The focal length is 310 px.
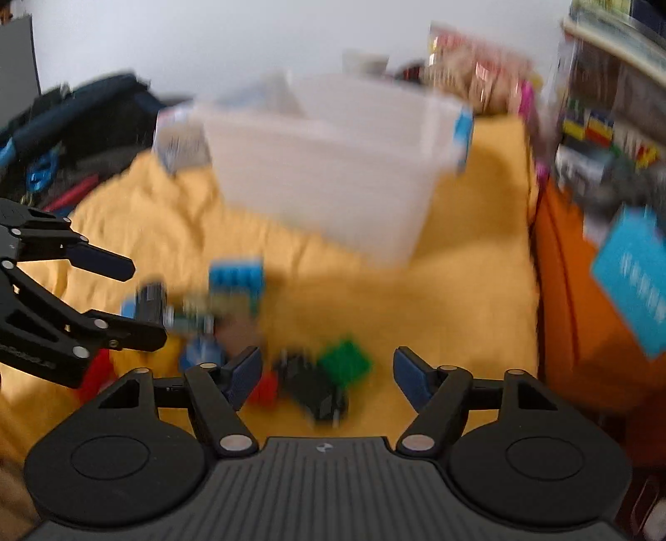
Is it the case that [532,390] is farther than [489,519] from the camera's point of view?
Yes

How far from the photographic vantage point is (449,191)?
39.3 centimetres

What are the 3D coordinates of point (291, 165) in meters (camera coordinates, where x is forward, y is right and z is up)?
(0.266, -0.036, 0.104)

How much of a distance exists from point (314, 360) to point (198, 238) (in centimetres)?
20.0

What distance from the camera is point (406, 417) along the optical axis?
20.3 centimetres

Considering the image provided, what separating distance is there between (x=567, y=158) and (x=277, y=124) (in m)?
0.338

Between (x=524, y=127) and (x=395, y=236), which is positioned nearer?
(x=395, y=236)

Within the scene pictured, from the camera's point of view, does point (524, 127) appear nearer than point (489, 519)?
No

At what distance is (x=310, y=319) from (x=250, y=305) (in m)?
0.051

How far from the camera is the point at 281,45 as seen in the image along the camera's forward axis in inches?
25.83

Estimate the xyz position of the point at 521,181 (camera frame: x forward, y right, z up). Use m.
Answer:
(0.367, 0.272, 0.141)

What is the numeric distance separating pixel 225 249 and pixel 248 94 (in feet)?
0.660

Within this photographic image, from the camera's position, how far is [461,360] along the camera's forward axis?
0.760 ft

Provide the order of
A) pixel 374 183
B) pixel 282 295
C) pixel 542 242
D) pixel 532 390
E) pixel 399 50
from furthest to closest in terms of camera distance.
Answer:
pixel 399 50 > pixel 542 242 > pixel 282 295 > pixel 374 183 > pixel 532 390

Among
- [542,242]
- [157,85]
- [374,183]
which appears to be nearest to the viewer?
[374,183]

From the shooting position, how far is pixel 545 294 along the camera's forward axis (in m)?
0.294

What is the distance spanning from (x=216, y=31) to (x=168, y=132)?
0.628m

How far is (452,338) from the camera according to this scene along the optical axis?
0.246m

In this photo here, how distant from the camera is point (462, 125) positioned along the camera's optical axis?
0.761 feet

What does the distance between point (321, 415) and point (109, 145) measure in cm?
109.8

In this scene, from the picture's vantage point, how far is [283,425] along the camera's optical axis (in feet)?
0.653

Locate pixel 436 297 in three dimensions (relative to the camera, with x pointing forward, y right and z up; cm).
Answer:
(27.9, 9.8, -1.6)

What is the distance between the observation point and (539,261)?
0.340 m
